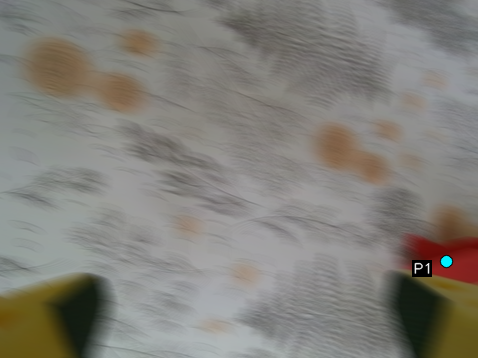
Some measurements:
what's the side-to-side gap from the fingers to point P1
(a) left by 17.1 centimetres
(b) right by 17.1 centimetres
(b) right by 17.1 centimetres
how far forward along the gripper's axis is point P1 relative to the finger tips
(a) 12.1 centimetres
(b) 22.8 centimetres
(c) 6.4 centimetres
(a) 12.1 centimetres
